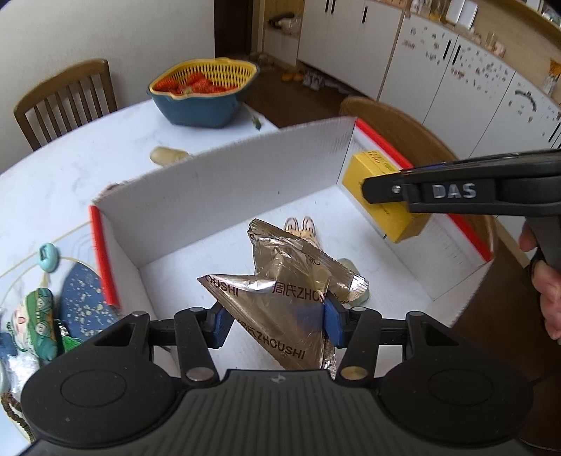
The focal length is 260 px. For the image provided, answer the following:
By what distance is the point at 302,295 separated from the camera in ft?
0.411

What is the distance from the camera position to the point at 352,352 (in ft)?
0.227

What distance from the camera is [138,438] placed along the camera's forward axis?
34 mm

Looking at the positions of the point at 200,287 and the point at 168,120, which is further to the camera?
the point at 168,120

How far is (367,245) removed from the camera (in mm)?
303

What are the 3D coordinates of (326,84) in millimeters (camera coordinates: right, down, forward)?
(467, -1425, 2191)

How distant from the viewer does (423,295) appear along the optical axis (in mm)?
269

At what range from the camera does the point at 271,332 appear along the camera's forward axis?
117 mm

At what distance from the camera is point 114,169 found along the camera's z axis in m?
0.345

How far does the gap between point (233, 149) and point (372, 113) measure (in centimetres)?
40.4

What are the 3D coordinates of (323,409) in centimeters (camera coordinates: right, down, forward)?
(1.0, 3.8, 4.7)

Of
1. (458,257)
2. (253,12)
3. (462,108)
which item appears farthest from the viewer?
(253,12)

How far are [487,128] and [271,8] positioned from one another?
247.8 centimetres

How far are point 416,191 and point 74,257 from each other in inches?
13.98

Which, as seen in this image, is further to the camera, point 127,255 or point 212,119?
point 212,119

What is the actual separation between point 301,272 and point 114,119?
0.521 metres

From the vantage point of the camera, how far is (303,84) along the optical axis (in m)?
2.215
